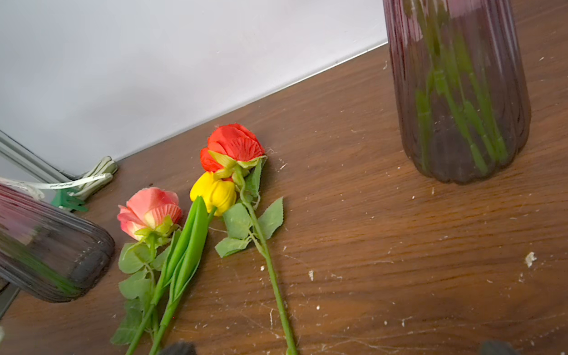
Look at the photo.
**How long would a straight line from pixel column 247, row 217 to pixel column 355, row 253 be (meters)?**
Roughly 0.142 m in a straight line.

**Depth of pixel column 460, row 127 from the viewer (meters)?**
Somewhere near 0.211 m.

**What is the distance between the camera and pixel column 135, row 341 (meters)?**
Its depth is about 0.325 m.

